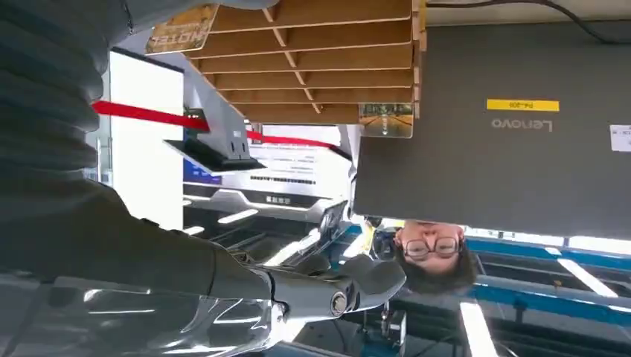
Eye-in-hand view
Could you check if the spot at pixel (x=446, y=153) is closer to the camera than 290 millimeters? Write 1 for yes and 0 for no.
0

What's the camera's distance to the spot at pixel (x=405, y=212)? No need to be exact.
approximately 364 millimeters

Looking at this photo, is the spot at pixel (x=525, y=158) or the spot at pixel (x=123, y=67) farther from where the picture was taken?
the spot at pixel (x=123, y=67)

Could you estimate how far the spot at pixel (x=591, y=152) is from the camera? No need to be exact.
approximately 337 millimeters

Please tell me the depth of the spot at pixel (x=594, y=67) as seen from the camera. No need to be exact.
approximately 357 millimeters

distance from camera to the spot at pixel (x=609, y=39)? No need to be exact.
approximately 357 millimeters

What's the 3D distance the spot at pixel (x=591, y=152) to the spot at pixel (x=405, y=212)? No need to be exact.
approximately 203 millimeters

